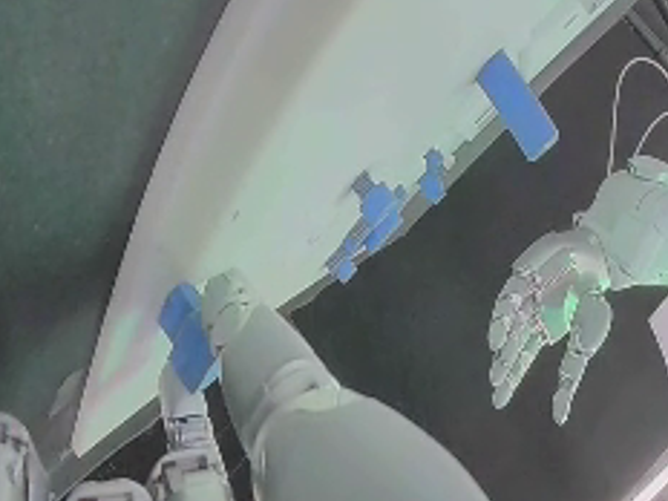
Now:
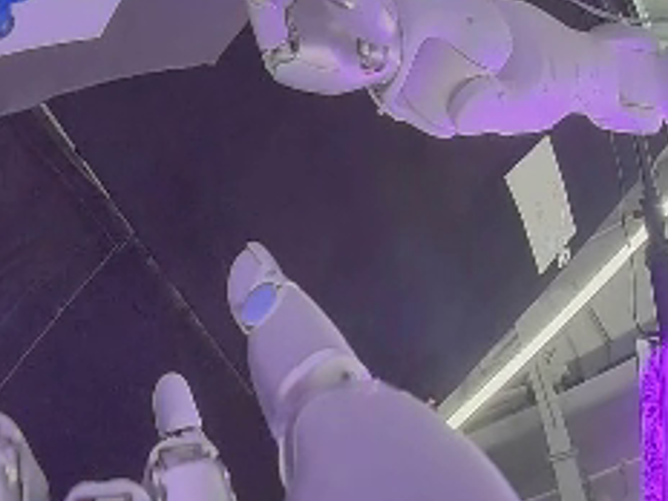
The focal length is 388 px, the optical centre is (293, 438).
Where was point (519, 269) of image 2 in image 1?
[663, 409]
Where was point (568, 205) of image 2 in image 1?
out of view
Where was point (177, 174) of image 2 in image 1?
[362, 317]
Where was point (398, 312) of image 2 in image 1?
[551, 453]
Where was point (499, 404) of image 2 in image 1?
out of view
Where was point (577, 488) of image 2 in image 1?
out of view
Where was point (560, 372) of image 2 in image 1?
out of view
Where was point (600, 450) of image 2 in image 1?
out of view
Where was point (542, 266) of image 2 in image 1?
out of view
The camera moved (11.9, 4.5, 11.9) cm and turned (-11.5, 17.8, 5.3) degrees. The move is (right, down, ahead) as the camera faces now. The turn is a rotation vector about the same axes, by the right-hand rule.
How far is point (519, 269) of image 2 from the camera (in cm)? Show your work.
Match in image 1: (663, 409)
Lens distortion: too large to triangulate
Depth: about 108.8 cm
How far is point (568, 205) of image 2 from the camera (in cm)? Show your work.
Match in image 1: out of view, so can't triangulate
Depth: about 103.3 cm
